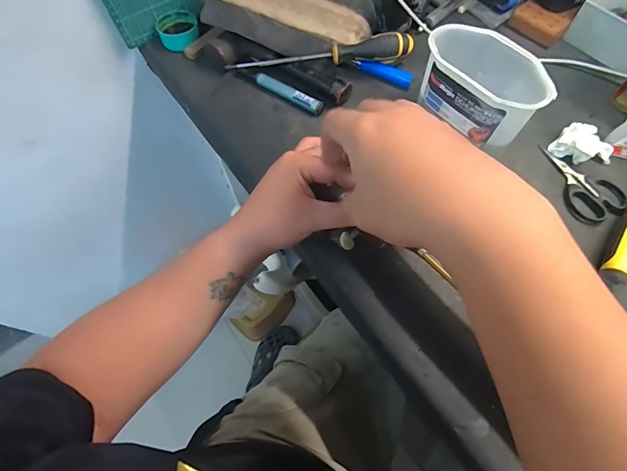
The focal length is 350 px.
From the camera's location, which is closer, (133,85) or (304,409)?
(304,409)

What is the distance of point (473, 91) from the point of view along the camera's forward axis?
36.8 centimetres

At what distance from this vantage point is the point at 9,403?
0.854ft

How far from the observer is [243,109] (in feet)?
1.578

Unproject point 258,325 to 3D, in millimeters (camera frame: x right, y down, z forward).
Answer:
(-162, 263, 1032)

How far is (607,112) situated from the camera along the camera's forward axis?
0.470 meters

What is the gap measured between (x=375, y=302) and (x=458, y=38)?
314 millimetres

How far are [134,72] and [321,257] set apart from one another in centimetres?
47.4

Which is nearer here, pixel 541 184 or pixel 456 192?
pixel 456 192

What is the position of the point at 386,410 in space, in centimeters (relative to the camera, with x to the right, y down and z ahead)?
(11.1, 26.4, 53.1)

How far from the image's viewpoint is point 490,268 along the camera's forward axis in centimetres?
17.6

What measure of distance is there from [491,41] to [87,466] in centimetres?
52.6

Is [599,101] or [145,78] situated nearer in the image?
[599,101]

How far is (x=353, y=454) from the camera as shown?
0.459 m

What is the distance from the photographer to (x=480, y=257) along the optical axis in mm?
179

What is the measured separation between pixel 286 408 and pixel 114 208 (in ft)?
2.111

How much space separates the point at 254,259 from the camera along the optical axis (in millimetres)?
343

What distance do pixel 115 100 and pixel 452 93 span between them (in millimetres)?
573

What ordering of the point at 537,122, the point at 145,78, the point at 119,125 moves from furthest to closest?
the point at 119,125
the point at 145,78
the point at 537,122

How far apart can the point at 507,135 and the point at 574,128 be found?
0.106 metres

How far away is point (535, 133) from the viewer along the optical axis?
453 millimetres

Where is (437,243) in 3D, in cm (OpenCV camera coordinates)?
(6.8, 0.4, 19.4)

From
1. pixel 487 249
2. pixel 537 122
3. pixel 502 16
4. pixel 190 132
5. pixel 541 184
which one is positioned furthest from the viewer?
pixel 190 132
